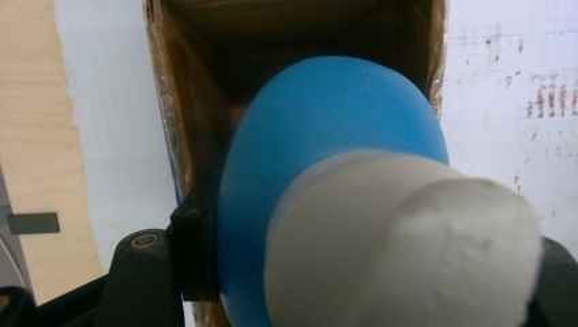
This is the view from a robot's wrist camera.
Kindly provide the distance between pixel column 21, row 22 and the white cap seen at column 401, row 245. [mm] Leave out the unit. 341
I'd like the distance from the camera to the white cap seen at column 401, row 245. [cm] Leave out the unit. 5.5
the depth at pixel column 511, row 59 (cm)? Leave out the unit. 27.1
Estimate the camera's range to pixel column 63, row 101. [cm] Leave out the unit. 26.0
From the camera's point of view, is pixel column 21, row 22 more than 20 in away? no
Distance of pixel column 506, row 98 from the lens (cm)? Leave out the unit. 27.8
